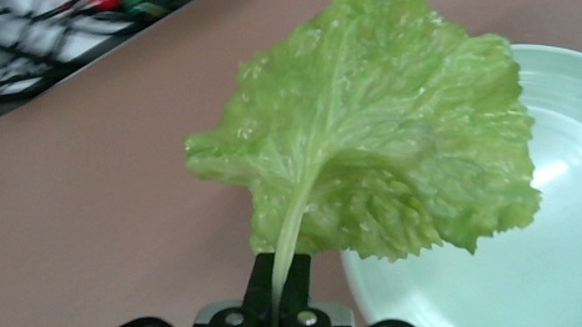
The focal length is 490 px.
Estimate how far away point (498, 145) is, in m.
0.159
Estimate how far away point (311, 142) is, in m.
0.156
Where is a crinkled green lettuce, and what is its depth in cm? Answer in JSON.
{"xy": [374, 134], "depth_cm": 15.5}
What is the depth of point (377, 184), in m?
0.162
